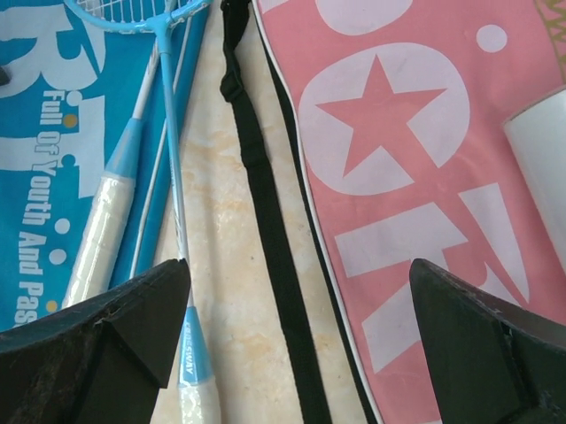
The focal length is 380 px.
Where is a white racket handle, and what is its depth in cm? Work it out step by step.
Location: (101, 235)
Endpoints: (83, 239), (118, 249)
Size in the image = √((118 − 83)² + (249 − 239)²) = 36 px
Physical size ≈ 2.5 cm
Distance = focal length × physical size ÷ size in the image = 380 × 2.5 ÷ 36 = 26.4 cm
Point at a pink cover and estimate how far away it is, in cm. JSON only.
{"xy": [409, 73], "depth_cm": 23.0}
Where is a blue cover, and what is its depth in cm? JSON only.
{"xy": [51, 117], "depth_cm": 31.4}
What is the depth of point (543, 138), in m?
0.17
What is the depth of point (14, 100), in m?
0.32
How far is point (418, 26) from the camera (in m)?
0.23
